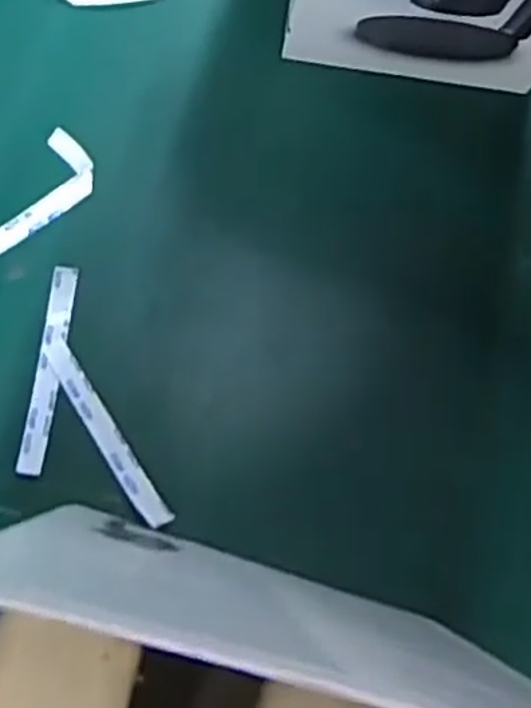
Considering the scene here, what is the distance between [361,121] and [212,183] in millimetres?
76

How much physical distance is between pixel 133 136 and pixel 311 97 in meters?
0.09

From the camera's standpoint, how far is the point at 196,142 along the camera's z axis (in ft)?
1.23

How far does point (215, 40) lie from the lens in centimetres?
38.1

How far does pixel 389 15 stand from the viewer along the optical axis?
13.11 inches

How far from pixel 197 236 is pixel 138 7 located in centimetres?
11.4

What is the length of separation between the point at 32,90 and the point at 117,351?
12.4 cm

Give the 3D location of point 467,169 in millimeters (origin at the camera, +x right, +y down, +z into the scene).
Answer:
(91, -84, 388)

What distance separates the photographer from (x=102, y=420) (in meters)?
0.35

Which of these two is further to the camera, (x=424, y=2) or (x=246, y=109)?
(x=246, y=109)

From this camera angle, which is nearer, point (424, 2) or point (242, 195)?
point (424, 2)

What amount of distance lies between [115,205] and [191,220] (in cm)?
3.4

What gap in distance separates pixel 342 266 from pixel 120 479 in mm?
131

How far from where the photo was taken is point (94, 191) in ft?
1.18

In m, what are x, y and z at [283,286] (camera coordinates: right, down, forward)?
(0.008, -0.030, 0.374)

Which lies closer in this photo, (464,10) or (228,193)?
(464,10)

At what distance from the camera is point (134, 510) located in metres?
0.35

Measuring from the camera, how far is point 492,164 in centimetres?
38.9

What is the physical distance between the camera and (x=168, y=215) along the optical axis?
0.37m

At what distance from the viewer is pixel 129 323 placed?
1.191 ft

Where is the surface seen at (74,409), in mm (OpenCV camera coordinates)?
(-78, 22, 348)
